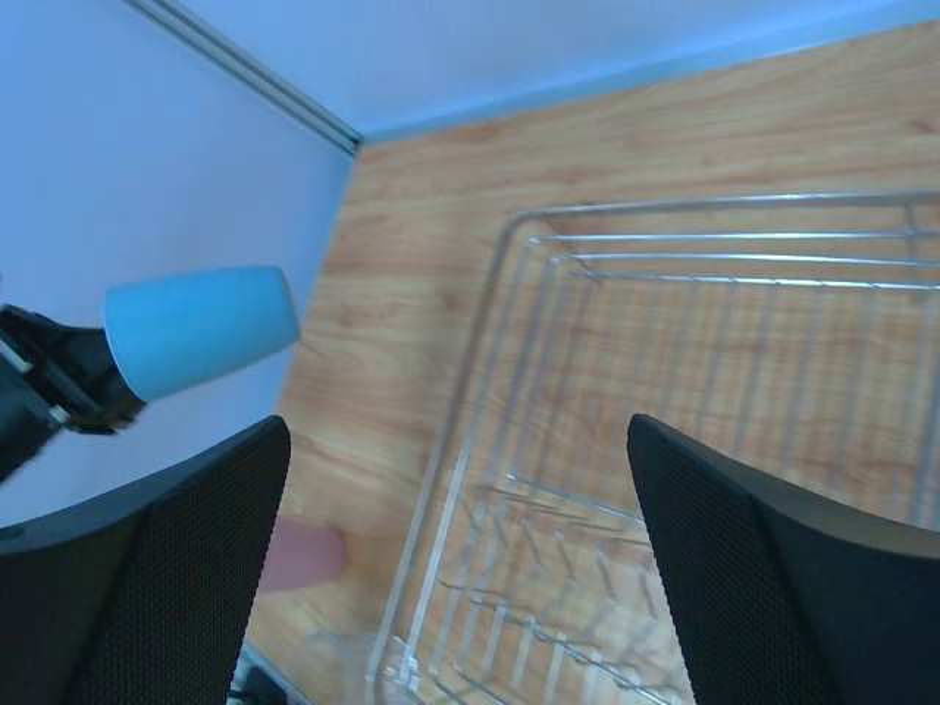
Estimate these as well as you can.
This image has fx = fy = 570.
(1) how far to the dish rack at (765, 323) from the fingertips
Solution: 35.9cm
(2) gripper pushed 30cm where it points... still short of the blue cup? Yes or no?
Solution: no
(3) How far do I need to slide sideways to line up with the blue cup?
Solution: 17.3cm left
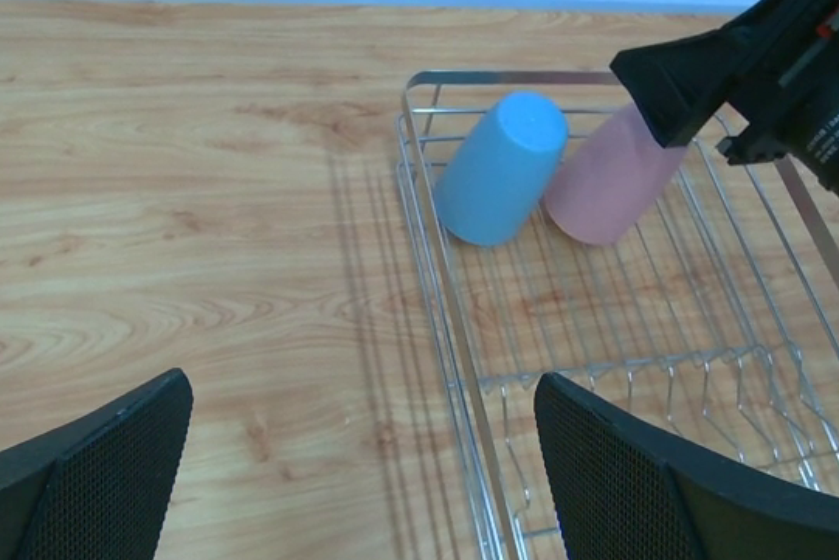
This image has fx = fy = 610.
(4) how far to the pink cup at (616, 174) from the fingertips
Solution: 35.6cm
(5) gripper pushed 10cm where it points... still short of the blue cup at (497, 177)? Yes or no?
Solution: yes
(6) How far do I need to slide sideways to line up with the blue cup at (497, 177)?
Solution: 9.0cm right
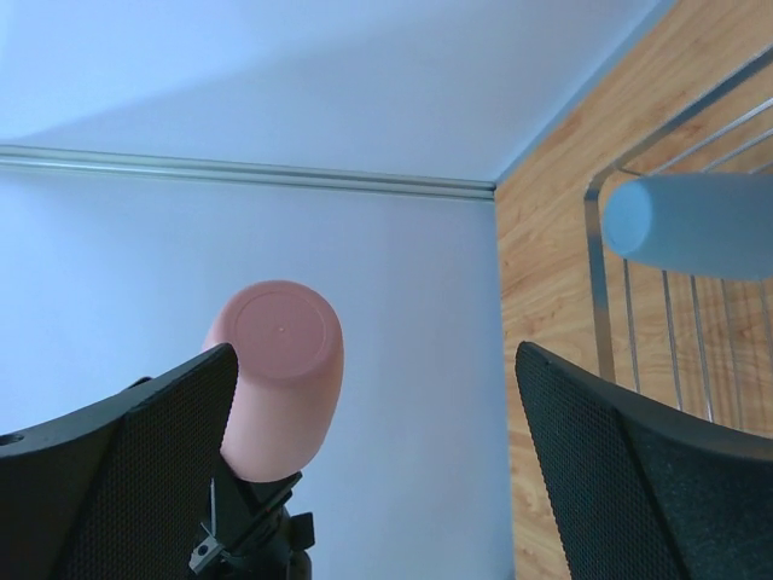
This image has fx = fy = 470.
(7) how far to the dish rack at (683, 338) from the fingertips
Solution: 39.8cm
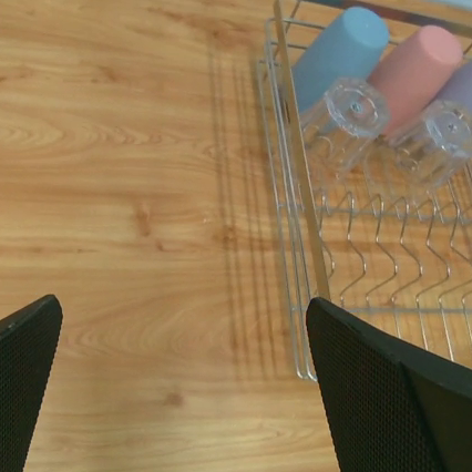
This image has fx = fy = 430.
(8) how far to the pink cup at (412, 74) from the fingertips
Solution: 42.6cm
